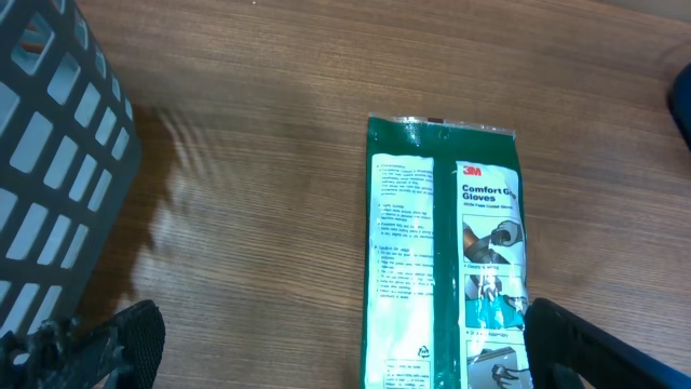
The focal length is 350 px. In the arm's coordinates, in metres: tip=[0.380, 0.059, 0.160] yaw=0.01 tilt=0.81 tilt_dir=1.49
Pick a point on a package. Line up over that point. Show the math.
Package: pixel (445, 308)
Going straight down, the gripper lands at: (321, 322)
Error right in the picture ≈ 0.089 m
Error up in the picture ≈ 0.010 m
Picture right, in the arm's axes = (cos(yaw), sin(yaw)) = (cos(0.01), sin(0.01)) = (1.000, 0.010)
Picture up, in the arm's axes = (-sin(yaw), cos(yaw)) = (-0.010, 1.000)
Move = error right × picture right + error up × picture up = 0.089 × (1.000, 0.010) + 0.010 × (-0.010, 1.000) = (0.089, 0.011) m
Target = tip + move = (0.380, 0.059) + (0.089, 0.011) = (0.469, 0.070) m
Distance to move = √(0.089² + 0.011²) = 0.090 m
Lined up already (within 0.02 m)? 0.090 ≥ 0.02, so no
